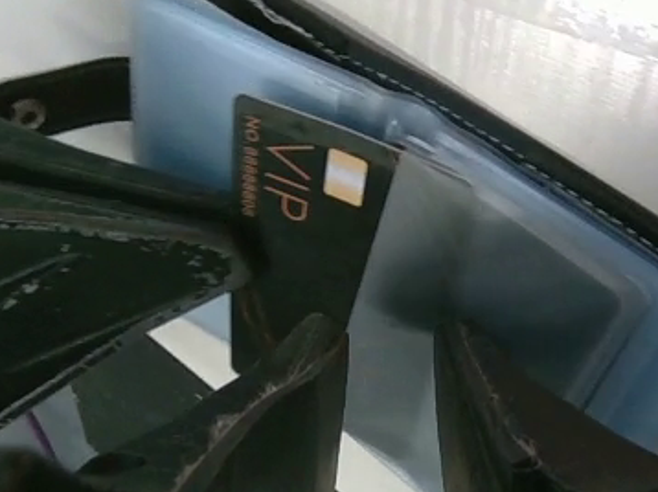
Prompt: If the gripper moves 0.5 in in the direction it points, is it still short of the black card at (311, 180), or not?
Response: Yes.

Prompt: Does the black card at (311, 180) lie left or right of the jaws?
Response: Left.

